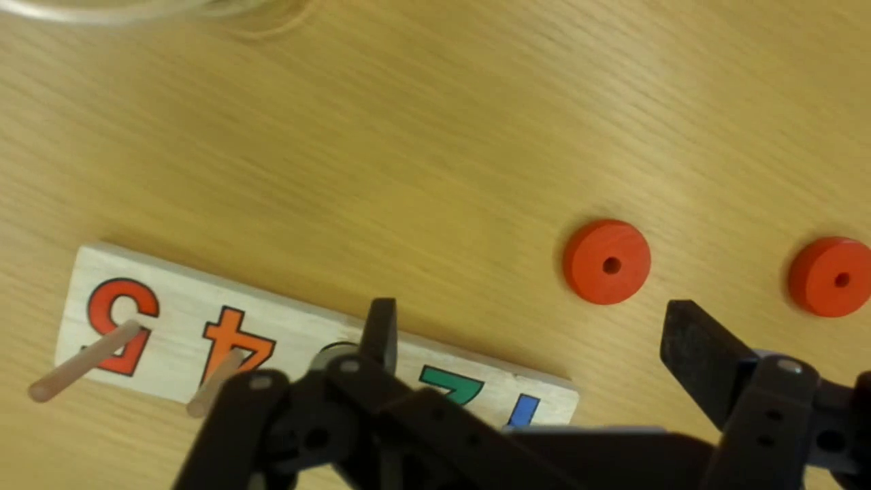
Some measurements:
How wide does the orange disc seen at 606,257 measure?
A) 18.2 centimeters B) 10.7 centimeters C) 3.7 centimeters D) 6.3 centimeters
C) 3.7 centimeters
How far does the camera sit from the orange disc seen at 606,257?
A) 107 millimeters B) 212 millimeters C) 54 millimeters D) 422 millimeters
B) 212 millimeters
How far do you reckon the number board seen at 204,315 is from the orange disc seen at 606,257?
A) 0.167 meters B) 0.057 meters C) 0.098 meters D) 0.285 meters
A) 0.167 meters
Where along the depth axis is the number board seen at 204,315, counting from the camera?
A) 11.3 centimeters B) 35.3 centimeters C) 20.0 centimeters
C) 20.0 centimeters
